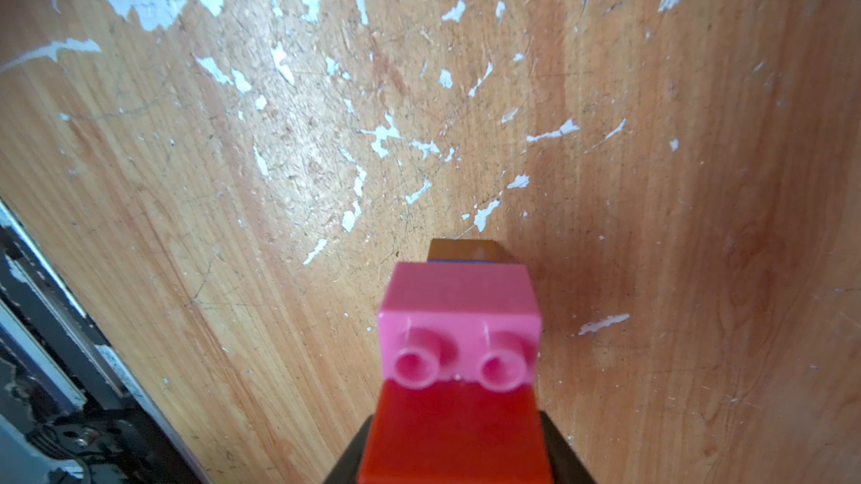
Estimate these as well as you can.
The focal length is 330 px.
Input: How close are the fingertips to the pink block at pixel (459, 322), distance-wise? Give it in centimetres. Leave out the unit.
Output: 4.4
